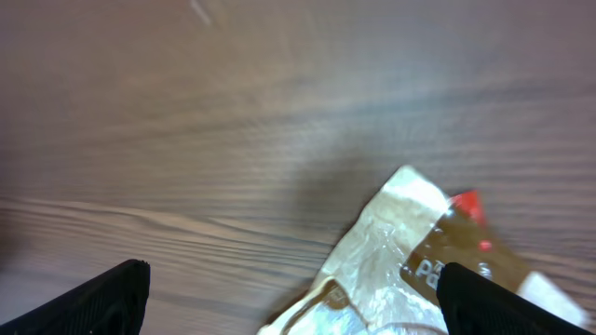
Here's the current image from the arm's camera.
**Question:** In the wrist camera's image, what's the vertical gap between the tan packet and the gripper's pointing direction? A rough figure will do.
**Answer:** Approximately 98 millimetres down.

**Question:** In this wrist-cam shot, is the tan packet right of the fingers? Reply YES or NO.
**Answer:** YES.

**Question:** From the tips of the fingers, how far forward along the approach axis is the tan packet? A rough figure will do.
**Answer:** About 80 millimetres along the axis.

